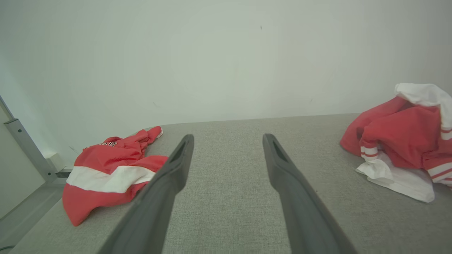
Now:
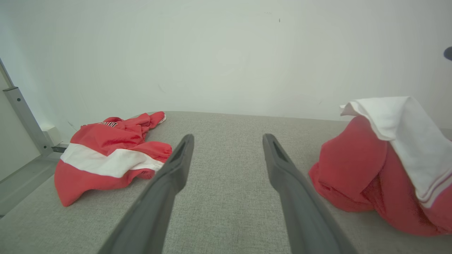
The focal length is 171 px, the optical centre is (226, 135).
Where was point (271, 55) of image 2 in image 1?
[256, 61]
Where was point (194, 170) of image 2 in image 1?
[193, 178]
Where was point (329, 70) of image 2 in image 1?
[314, 67]
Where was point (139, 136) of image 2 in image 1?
[138, 152]
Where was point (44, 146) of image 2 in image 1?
[48, 173]
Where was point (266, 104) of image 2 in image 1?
[258, 107]
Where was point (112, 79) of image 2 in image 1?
[108, 101]
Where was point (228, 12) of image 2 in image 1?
[211, 26]
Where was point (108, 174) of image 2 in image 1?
[113, 190]
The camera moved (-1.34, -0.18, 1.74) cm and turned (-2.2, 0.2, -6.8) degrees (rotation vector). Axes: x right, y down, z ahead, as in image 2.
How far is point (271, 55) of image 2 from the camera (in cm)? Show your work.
Same point in image 1: (256, 61)
Lens distortion: small
Without the rotation = (256, 61) rotated by (2.2, -0.2, 6.8) degrees = (265, 57)
Disparity in x = 265 - 271 = -6 px, too small to triangulate
Depth ≈ 54.2 cm
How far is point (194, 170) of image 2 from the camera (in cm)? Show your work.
Same point in image 1: (193, 178)
Lens distortion: small
Without the rotation = (193, 178) rotated by (2.2, -0.2, 6.8) degrees = (188, 167)
Disparity in x = 188 - 194 = -6 px, too small to triangulate
Depth ≈ 27.4 cm
